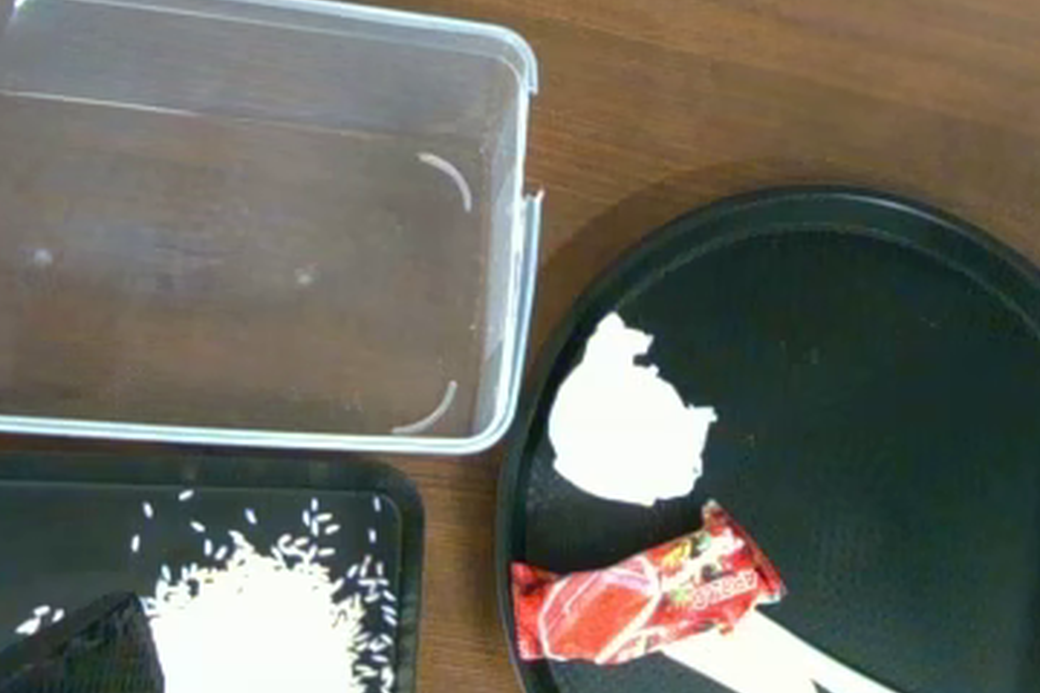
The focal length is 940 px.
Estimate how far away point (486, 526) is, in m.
0.445
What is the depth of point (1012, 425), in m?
0.517
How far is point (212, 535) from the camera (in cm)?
41.6
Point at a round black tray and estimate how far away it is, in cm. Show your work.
Pixel: (937, 463)
Endpoints: (804, 632), (964, 224)
Size in pixels = √((964 − 804)² + (632 − 224)²) = 438 px
True size ≈ 23.9 cm
Depth = focal length × true size / size in pixels = 940 × 23.9 / 438 = 51.3 cm
